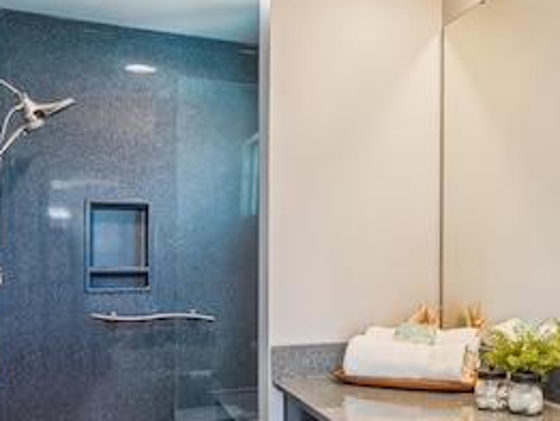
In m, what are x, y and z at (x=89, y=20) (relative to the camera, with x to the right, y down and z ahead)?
(-0.90, -0.91, 3.62)

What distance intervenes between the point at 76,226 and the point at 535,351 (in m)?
2.57

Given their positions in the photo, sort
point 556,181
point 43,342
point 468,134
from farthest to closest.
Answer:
point 43,342
point 468,134
point 556,181

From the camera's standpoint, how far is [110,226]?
3.59 m

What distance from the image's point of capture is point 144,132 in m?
3.65

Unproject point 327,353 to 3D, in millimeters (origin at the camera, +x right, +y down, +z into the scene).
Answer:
(149, 441, 2009)

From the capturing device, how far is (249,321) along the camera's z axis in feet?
11.8

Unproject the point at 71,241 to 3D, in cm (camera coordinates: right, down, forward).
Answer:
(-100, 18, 353)

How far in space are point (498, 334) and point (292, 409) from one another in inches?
24.5

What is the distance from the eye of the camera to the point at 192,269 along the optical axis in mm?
3627

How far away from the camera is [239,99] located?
3.74 metres

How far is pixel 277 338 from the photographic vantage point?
1986 mm

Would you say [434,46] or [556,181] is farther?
[434,46]

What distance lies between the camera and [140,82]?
145 inches

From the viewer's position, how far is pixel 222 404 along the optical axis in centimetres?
346

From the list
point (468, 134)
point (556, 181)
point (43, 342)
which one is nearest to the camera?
point (556, 181)

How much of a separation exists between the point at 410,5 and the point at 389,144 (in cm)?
47

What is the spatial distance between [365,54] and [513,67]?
0.47 metres

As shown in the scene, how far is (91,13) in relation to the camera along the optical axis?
3.54 meters

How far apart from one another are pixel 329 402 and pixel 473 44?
1218 millimetres

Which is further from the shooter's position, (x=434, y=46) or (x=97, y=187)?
(x=97, y=187)

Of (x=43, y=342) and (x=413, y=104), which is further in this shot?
(x=43, y=342)

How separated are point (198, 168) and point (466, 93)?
1.85 metres
